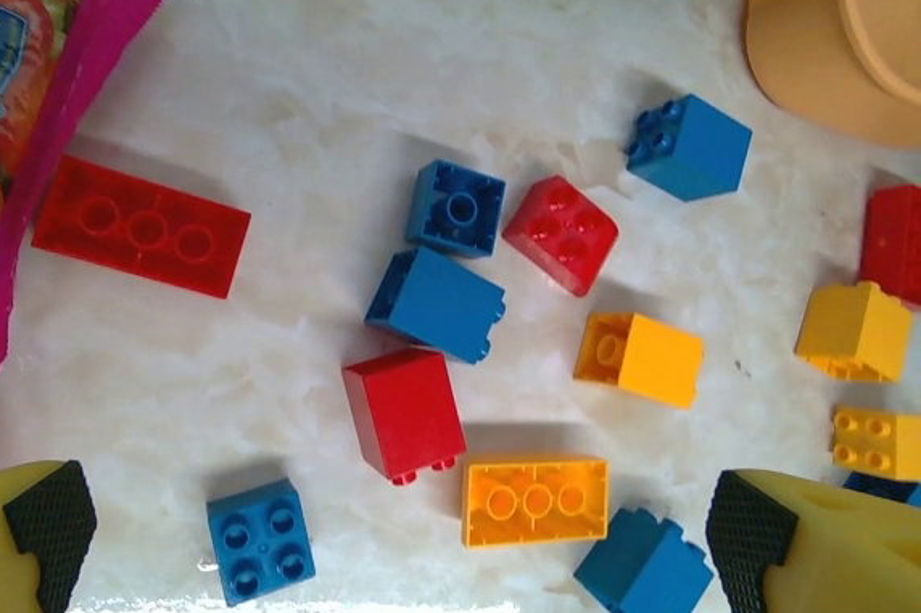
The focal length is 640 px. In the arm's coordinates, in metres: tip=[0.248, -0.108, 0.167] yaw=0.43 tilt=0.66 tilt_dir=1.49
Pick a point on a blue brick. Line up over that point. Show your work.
Blue brick: at (256, 526)
Where the gripper would land: (252, 397)
Offset right in the image ≈ 0.000 m
Offset up in the image ≈ -0.043 m
Image right, in the arm's axes = (cos(yaw), sin(yaw)) = (cos(0.43), sin(0.43)) = (0.909, 0.417)
Image up, in the arm's axes = (-sin(yaw), cos(yaw)) = (-0.417, 0.909)
Move = offset right * image right + offset up * image up = 0.000 * (0.909, 0.417) + (-0.043) * (-0.417, 0.909) = (0.018, -0.039) m
New position = tip + move = (0.248, -0.108) + (0.018, -0.039) = (0.266, -0.147) m
Distance to move = sqrt(0.018^2 + (-0.039)^2) = 0.043 m
Already lined up (within 0.02 m)? 0.043 >= 0.02, so no
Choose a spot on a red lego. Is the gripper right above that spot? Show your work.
Red lego: at (110, 219)
Where the gripper would land: (252, 397)
Offset right in the image ≈ -0.051 m
Offset up in the image ≈ 0.061 m
Image right, in the arm's axes = (cos(yaw), sin(yaw)) = (cos(0.43), sin(0.43)) = (0.909, 0.417)
Image up, in the arm's axes = (-sin(yaw), cos(yaw)) = (-0.417, 0.909)
Move = offset right * image right + offset up * image up = -0.051 * (0.909, 0.417) + 0.061 * (-0.417, 0.909) = (-0.072, 0.034) m
New position = tip + move = (0.248, -0.108) + (-0.072, 0.034) = (0.176, -0.074) m
Distance to move = sqrt((-0.072)^2 + 0.034^2) = 0.080 m
Lined up (within 0.02 m)? 0.080 >= 0.02, so no
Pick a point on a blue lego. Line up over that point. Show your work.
Blue lego: at (648, 575)
Where the gripper would land: (252, 397)
Offset right in the image ≈ 0.155 m
Offset up in the image ≈ -0.073 m
Image right, in the arm's axes = (cos(yaw), sin(yaw)) = (cos(0.43), sin(0.43)) = (0.909, 0.417)
Image up, in the arm's axes = (-sin(yaw), cos(yaw)) = (-0.417, 0.909)
Move = offset right * image right + offset up * image up = 0.155 * (0.909, 0.417) + (-0.073) * (-0.417, 0.909) = (0.171, -0.002) m
New position = tip + move = (0.248, -0.108) + (0.171, -0.002) = (0.419, -0.110) m
Distance to move = sqrt(0.171^2 + (-0.002)^2) = 0.171 m
Already lined up (within 0.02 m)? 0.171 >= 0.02, so no
